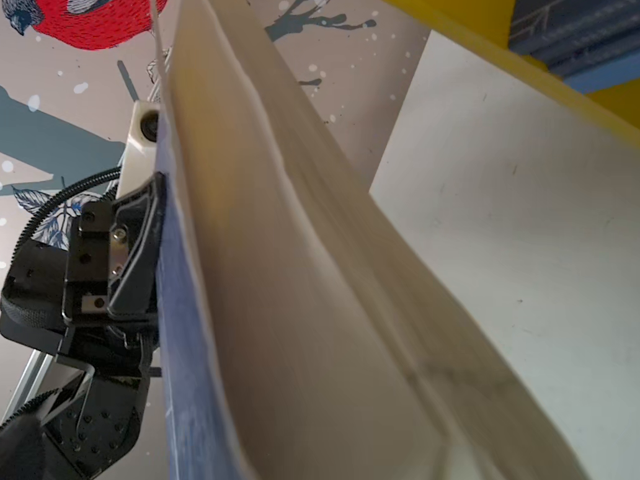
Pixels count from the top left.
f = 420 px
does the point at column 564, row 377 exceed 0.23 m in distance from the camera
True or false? true
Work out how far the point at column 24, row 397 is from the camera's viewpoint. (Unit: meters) 0.578 m
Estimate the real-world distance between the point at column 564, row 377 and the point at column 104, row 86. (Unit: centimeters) 66.1 cm
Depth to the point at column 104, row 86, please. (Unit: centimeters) 60.9 cm
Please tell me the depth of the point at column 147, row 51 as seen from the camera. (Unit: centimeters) 62.9 cm
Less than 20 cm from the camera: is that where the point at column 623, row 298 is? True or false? false
